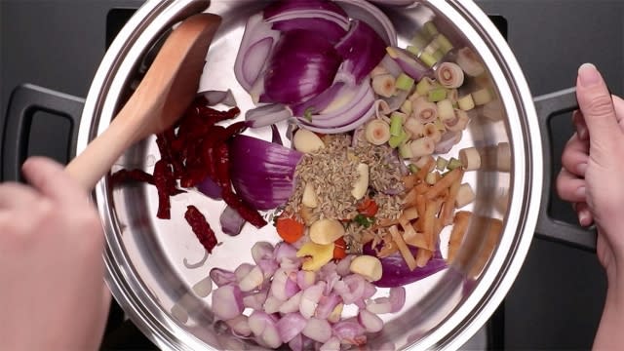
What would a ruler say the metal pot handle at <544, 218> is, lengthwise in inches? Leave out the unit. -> 3.8
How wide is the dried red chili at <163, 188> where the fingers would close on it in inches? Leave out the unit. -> 0.4
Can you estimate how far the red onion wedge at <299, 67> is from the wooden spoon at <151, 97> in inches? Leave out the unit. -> 4.9
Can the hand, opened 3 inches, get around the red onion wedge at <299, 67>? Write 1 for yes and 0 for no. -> 1
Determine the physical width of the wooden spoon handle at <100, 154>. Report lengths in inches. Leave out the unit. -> 0.7
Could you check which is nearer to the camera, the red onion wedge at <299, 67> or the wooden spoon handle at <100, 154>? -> wooden spoon handle
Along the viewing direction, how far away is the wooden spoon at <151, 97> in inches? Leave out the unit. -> 23.8
